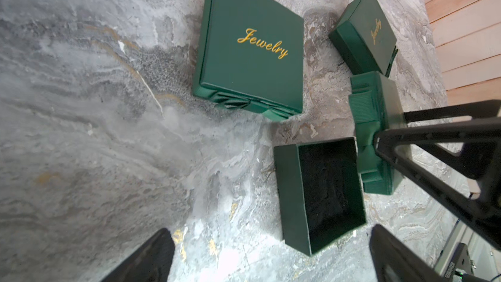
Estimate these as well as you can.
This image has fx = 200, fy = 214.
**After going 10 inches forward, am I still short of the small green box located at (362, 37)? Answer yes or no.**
No.

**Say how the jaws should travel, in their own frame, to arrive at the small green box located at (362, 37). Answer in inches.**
Move the gripper 4.2 inches right, 2.6 inches up and 7.5 inches forward.

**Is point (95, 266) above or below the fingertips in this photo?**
Point (95, 266) appears below the fingertips in the photo.

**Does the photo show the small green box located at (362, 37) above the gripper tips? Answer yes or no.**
Yes.

